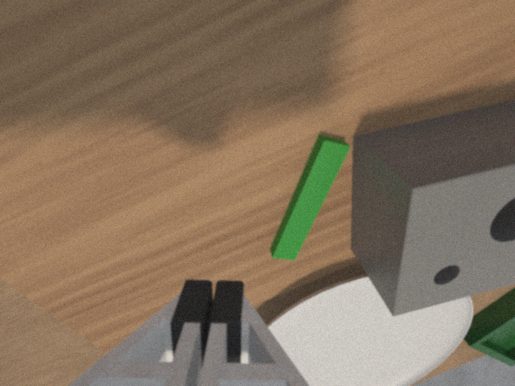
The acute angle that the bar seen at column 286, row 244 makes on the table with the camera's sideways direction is 72°.
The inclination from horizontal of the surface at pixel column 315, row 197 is 0°.
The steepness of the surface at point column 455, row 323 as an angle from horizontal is 27°.
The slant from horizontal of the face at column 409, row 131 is 90°.
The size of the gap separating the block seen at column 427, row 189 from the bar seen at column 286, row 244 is 0.5 centimeters.
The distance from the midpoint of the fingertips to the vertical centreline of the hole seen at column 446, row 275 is 12.1 centimeters.
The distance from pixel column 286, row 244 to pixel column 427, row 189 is 8.7 centimeters.
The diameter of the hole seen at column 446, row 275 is 1.4 centimeters.
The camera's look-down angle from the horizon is 56°.
